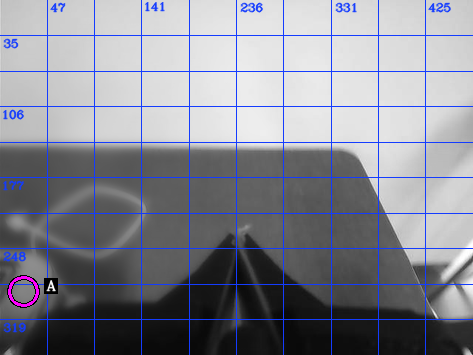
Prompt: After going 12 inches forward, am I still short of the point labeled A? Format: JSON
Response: {"value": false}

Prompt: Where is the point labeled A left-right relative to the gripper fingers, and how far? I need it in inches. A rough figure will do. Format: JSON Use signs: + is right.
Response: {"right_in": -10}

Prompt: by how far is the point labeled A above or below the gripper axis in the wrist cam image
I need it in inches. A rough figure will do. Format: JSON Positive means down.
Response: {"down_in": 8}

